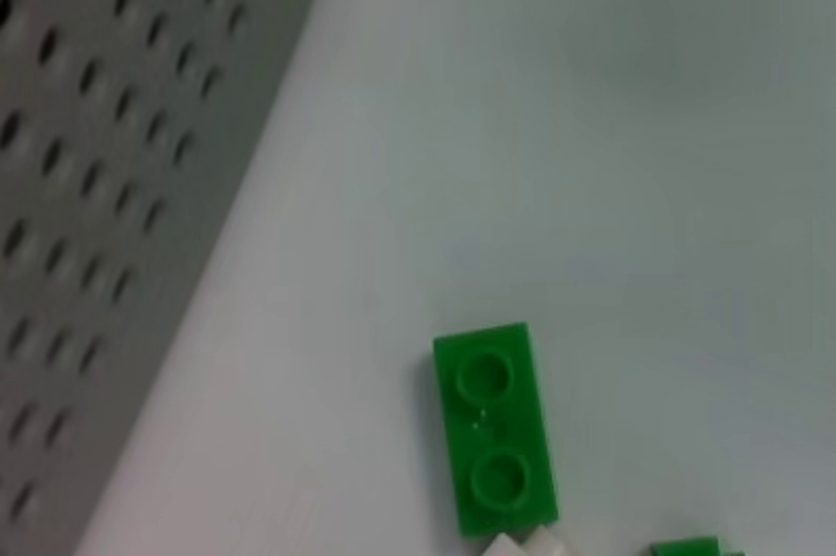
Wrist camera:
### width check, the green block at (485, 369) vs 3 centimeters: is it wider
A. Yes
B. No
B

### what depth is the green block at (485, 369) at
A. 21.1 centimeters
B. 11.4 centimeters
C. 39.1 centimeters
A

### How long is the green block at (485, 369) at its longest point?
3.2 centimeters

